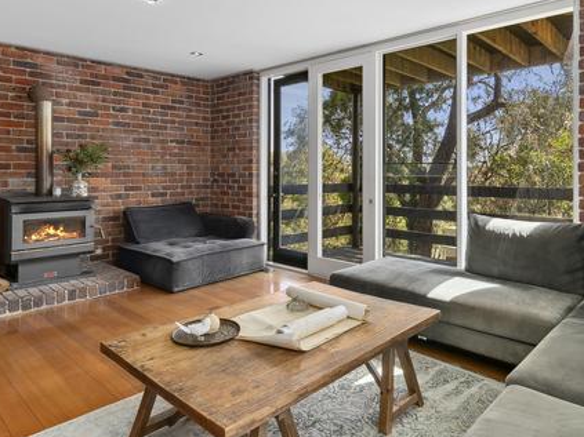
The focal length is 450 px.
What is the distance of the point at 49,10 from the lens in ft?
11.8

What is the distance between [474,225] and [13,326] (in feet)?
11.5

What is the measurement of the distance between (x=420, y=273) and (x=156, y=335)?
1.92m

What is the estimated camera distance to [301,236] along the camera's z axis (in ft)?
17.5

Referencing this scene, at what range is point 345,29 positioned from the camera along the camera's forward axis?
3.93m

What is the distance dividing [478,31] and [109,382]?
3642mm

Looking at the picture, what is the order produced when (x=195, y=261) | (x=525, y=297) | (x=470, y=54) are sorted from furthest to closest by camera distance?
1. (x=195, y=261)
2. (x=470, y=54)
3. (x=525, y=297)

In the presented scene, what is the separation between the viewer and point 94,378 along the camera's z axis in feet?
8.54

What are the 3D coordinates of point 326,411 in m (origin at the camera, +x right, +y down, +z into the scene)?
(0.17, 0.92, 2.12)

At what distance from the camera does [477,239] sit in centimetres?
319

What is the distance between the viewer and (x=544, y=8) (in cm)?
320

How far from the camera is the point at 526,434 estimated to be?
1.21 m

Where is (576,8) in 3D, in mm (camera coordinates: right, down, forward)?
(1949, -1437, 2986)

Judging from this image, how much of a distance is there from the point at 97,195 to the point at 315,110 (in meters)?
2.59

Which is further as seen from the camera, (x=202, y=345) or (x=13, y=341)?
(x=13, y=341)

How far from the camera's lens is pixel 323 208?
4.95m

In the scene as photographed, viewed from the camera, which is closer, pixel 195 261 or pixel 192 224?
pixel 195 261

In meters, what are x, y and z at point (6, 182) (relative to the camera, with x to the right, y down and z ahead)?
(-2.74, -0.34, 4.60)

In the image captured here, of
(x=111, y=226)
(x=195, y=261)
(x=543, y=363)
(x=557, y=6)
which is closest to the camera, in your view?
(x=543, y=363)

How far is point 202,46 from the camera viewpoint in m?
4.51

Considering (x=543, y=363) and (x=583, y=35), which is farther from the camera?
(x=583, y=35)

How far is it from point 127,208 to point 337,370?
422cm

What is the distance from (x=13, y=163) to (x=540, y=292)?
476 centimetres
